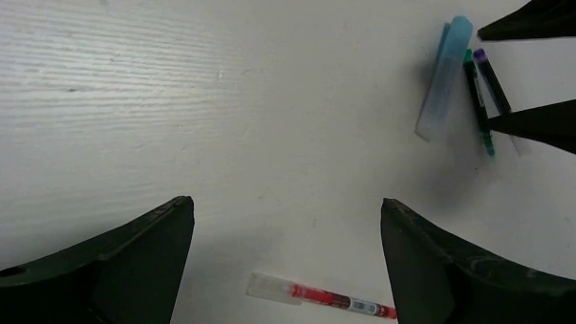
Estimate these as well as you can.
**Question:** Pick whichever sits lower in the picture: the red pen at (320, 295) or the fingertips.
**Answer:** the red pen at (320, 295)

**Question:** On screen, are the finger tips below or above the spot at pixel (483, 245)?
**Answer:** above

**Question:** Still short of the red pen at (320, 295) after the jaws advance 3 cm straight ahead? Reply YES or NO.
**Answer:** NO

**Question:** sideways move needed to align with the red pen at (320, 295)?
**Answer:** right: 0.021 m

